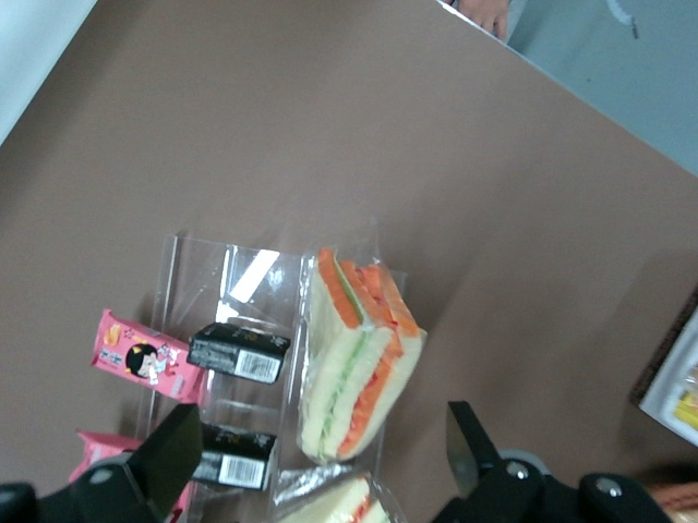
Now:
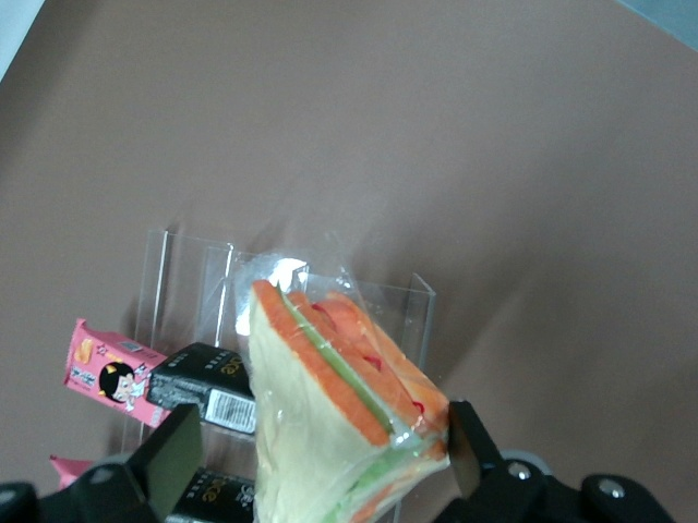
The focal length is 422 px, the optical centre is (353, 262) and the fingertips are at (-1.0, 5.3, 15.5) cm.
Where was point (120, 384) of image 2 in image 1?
[144, 362]
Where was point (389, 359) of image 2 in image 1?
[389, 299]
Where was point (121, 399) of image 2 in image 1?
[145, 375]
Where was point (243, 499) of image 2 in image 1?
[259, 442]
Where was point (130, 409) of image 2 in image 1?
[153, 383]
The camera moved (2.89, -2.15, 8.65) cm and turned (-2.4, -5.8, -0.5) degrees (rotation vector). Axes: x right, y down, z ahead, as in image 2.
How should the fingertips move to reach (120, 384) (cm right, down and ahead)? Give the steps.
Match in image 1: (144, 362)
Lens distortion: small
Corrected for the turn = (144, 362) rotated by (2.4, 5.8, 0.5) degrees = (196, 338)
Parallax in x = 196 - 120 = 76 px
Pixels from centre = 196 - 353 = -157 px
Depth = (focal length * move right - pixels from centre * move ahead) / parallax = (422 * 2.89 - (-157) * 8.65) / 76 = (1219.58 - (-1358.05)) / 76 = 2577.63 / 76 = 33.9 cm
Right of the camera ~ -19.0 cm
Down from the camera ~ 9.9 cm
Offset = (right, down, depth) - fingertips = (-19.0, 9.9, 33.9) - (-1.0, 5.3, 15.5) = (-18.0, 4.6, 18.4) cm
Is that point where the fingertips would close? no
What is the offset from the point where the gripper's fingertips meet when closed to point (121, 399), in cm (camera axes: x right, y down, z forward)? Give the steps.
Match in image 1: (145, 375)
Lens distortion: small
Corrected for the turn = (145, 375) rotated by (2.4, 5.8, 0.5) degrees = (197, 350)
Parallax in x = 197 - 121 = 76 px
Pixels from centre = 197 - 353 = -156 px
Depth = (focal length * move right - pixels from centre * move ahead) / parallax = (422 * 2.89 - (-156) * 8.65) / 76 = (1219.58 - (-1349.4)) / 76 = 2568.98 / 76 = 33.8 cm
Right of the camera ~ -18.8 cm
Down from the camera ~ 11.2 cm
Offset = (right, down, depth) - fingertips = (-18.8, 11.2, 33.8) - (-1.0, 5.3, 15.5) = (-17.8, 5.9, 18.3) cm
Is that point where the fingertips would close? no
